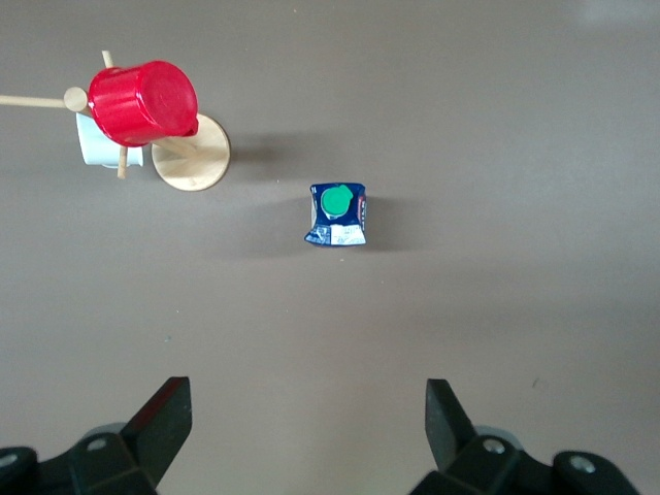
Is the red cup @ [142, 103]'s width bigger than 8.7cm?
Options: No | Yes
No

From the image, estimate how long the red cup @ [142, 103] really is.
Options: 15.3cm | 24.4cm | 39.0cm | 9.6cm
9.6cm

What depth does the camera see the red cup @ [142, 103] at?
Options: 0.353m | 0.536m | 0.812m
0.353m

